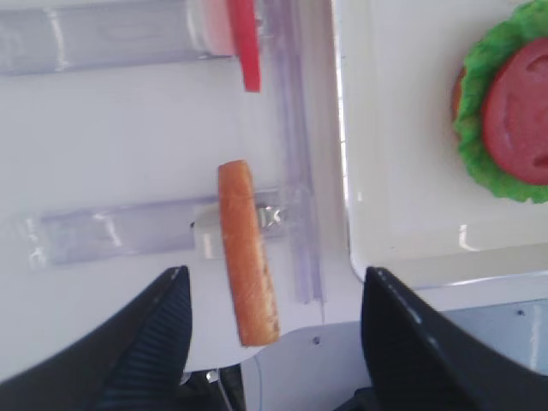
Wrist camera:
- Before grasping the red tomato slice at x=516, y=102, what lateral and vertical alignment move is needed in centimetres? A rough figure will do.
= right 13 and up 3
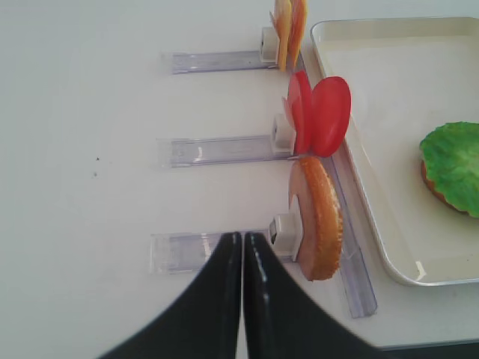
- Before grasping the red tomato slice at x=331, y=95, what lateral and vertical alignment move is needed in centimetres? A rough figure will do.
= right 9 and up 0
